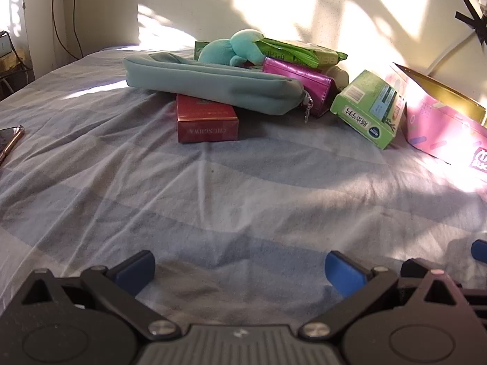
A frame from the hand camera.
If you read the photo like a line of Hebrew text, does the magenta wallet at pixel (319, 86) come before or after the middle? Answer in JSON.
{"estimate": "before"}

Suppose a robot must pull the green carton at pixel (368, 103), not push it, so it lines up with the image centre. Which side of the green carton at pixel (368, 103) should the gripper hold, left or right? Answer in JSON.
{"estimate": "left"}

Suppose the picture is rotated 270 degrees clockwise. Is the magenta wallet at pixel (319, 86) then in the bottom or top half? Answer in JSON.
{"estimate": "top"}

